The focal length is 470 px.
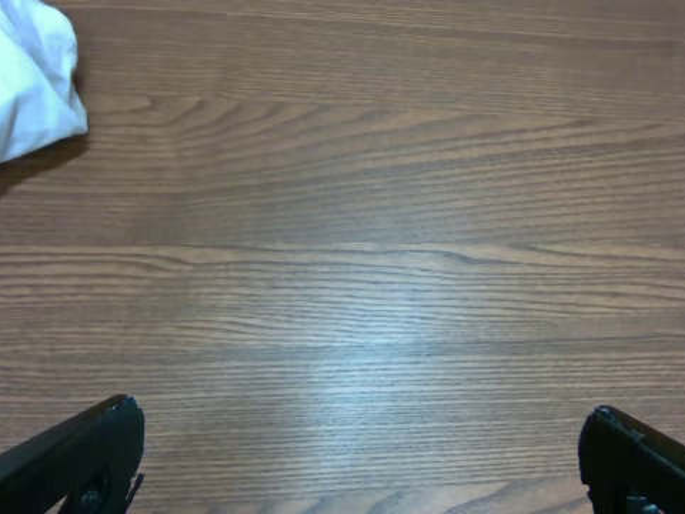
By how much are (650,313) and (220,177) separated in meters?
0.338

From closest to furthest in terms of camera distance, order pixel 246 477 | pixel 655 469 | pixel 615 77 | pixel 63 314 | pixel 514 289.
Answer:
pixel 655 469, pixel 246 477, pixel 63 314, pixel 514 289, pixel 615 77

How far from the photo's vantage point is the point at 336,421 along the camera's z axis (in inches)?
11.47

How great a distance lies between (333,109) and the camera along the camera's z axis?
0.372 metres

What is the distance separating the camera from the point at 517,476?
0.953 ft

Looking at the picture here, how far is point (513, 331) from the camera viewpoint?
324mm

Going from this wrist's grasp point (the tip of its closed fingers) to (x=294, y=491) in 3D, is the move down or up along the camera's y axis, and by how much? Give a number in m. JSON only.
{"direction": "down", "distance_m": 0.105}

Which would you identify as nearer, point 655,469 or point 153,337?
point 655,469

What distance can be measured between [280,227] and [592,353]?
0.242 metres

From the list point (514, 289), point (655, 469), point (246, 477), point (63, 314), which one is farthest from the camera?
point (514, 289)

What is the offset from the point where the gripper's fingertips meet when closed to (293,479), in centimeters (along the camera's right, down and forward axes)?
(-3.3, 9.9, 18.3)

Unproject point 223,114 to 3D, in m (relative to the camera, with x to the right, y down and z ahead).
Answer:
(-0.091, -0.109, 0.359)

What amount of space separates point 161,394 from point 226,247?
0.102 metres

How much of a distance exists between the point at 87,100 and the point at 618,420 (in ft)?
1.273

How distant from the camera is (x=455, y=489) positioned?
0.933ft

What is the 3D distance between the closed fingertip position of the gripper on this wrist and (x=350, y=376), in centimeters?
21.1

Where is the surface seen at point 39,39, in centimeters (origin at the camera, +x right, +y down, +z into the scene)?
(-19.6, -14.1, 30.8)

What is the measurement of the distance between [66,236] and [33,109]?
0.263 feet

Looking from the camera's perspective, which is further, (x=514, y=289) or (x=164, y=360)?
(x=514, y=289)

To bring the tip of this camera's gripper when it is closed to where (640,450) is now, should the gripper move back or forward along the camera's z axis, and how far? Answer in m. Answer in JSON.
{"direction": "back", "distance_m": 0.022}

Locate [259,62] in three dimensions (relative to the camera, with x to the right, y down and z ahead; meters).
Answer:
(-0.067, -0.158, 0.380)

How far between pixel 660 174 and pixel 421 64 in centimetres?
22.8

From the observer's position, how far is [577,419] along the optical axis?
30.7 cm

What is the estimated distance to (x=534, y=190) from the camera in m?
0.366

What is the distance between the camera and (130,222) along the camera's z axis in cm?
32.2

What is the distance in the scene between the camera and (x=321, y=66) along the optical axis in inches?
15.18
